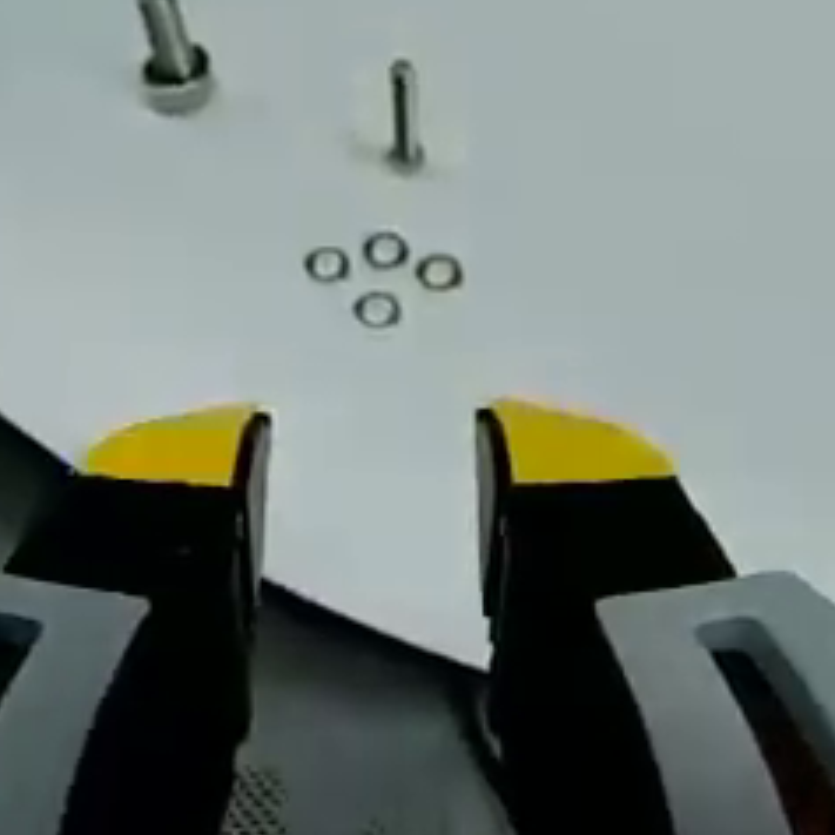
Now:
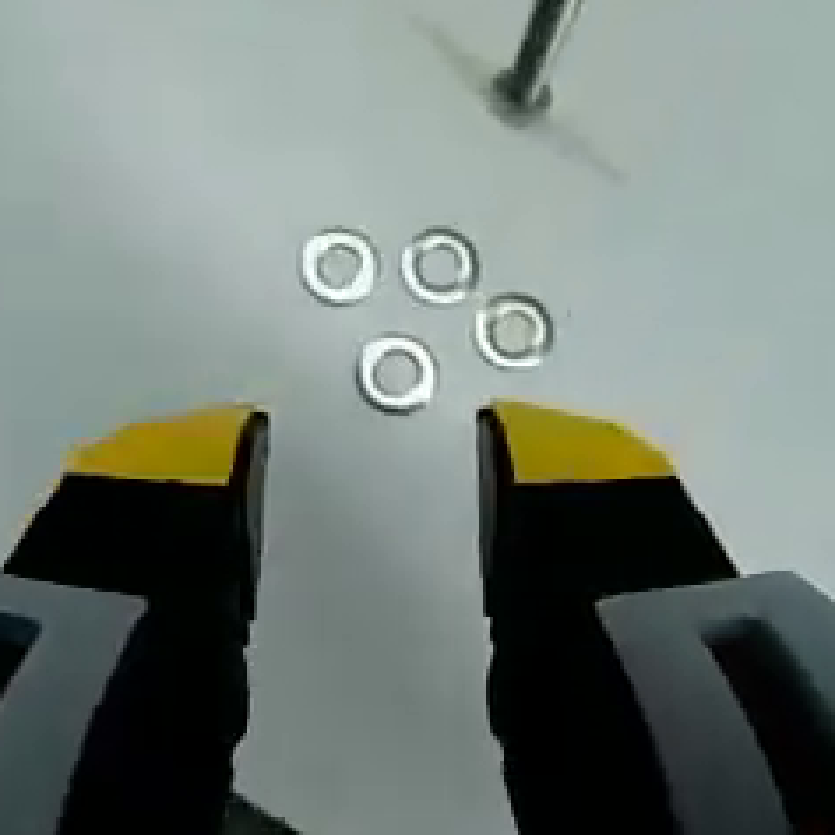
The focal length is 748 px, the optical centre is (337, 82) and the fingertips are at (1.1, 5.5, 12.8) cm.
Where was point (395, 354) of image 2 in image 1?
[367, 300]
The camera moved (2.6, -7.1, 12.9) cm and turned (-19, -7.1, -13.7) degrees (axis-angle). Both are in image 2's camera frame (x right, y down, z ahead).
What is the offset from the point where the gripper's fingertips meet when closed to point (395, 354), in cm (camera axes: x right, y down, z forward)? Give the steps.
Match in image 1: (367, 300)
Lens distortion: small
Corrected for the turn = (367, 300) rotated by (19, 7.1, 13.7) degrees = (436, 61)
Disparity in y = 61 − 354 = -293 px
Pixels from centre = 61 − 82 = -21 px
Depth = (focal length × move down − pixels from centre × move ahead) ÷ disparity = (748 × (-7.1) − (-21) × 12.9) ÷ (-293) = (-5310.8 − (-270.9)) ÷ (-293) = -5039.9 ÷ (-293) = 17.2 cm
Right of the camera ≈ 1.4 cm
Down from the camera ≈ 6.6 cm
Offset = (right, down, depth) − fingertips = (1.4, 6.6, 17.2) − (1.1, 5.5, 12.8) = (0.3, 1.1, 4.4) cm
Would closing now pinch that exact spot? no
